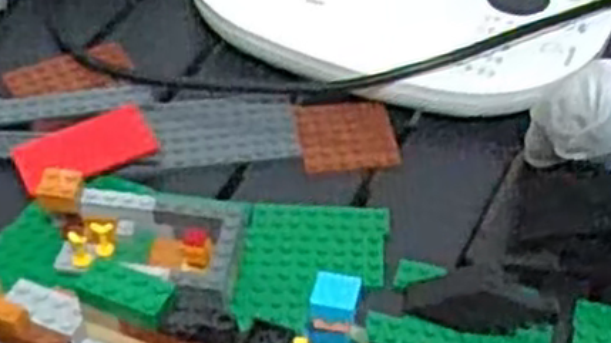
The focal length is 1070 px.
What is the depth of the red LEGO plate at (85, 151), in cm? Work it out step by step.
Edges: (16, 173), (151, 126)
Actual size: about 6.8 cm
Size in pixels = sqrt((151 - 16)^2 + (173 - 126)^2) = 143 px
Distance = focal length * actual size / size in pixels = 1070 * 6.8 / 143 = 50.9 cm
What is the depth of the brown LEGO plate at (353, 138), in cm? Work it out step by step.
Edges: (296, 138), (396, 138)
Actual size: about 5.1 cm
Size in pixels = 396 - 296 = 100 px
Distance = focal length * actual size / size in pixels = 1070 * 5.1 / 100 = 54.6 cm
